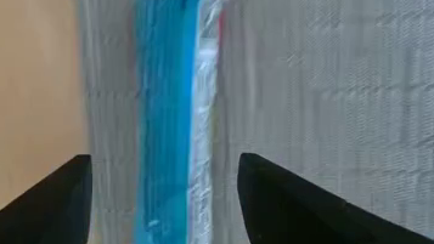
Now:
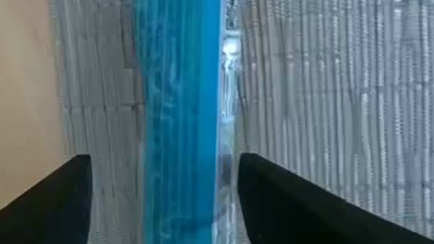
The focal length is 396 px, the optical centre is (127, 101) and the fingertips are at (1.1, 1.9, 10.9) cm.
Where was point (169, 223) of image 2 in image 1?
[155, 187]
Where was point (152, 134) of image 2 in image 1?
[144, 117]
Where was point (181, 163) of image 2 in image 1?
[165, 141]
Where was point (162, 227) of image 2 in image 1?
[150, 189]
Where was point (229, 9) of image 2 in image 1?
[205, 22]
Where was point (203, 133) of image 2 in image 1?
[181, 119]
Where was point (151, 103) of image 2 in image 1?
[144, 93]
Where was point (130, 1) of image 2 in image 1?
[133, 11]
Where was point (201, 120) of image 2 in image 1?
[179, 109]
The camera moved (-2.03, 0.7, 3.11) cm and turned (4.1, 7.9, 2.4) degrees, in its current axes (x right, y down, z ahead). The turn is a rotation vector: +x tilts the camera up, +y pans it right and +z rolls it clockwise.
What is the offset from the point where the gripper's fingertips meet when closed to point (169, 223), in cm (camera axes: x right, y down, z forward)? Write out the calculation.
In image 1: (155, 187)
Lens distortion: small
Without the rotation = (155, 187) rotated by (-4.1, -7.9, -2.4) degrees = (105, 217)
Shift in x = 105 - 169 = -64 px
Pixels from centre = 105 - 127 = -22 px
Depth = (focal length · move right - pixels from centre · move ahead) / shift = (396 · (-2.03) - (-22) · 3.11) / (-64) = (-803.88 - (-68.42)) / (-64) = -735.46 / (-64) = 11.5 cm
Right of the camera = (x - centre x) · depth / focal length = (169 - 127) · 11.5 / 396 = 1.2 cm
Down from the camera = (y - centre y) · depth / focal length = (223 - 101) · 11.5 / 396 = 3.5 cm
From the fingertips = (right, down, depth) - fingertips = (1.2, 3.5, 11.5) - (1.1, 1.9, 10.9) = (0.1, 1.6, 0.6) cm
Between the fingers? no
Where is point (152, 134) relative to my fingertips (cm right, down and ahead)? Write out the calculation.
In image 1: (144, 117)
Lens distortion: small
Without the rotation = (144, 117) rotated by (-4.1, -7.9, -2.4) degrees = (90, 146)
Shift in x = 90 - 152 = -62 px
Pixels from centre = 90 - 127 = -37 px
Depth = (focal length · move right - pixels from centre · move ahead) / shift = (396 · (-2.03) - (-37) · 3.11) / (-62) = (-803.88 - (-115.07)) / (-62) = -688.81 / (-62) = 11.1 cm
Right of the camera = (x - centre x) · depth / focal length = (152 - 127) · 11.1 / 396 = 0.7 cm
Down from the camera = (y - centre y) · depth / focal length = (134 - 101) · 11.1 / 396 = 0.9 cm
From the fingertips = (right, down, depth) - fingertips = (0.7, 0.9, 11.1) - (1.1, 1.9, 10.9) = (-0.4, -1.0, 0.2) cm
Between the fingers? maybe
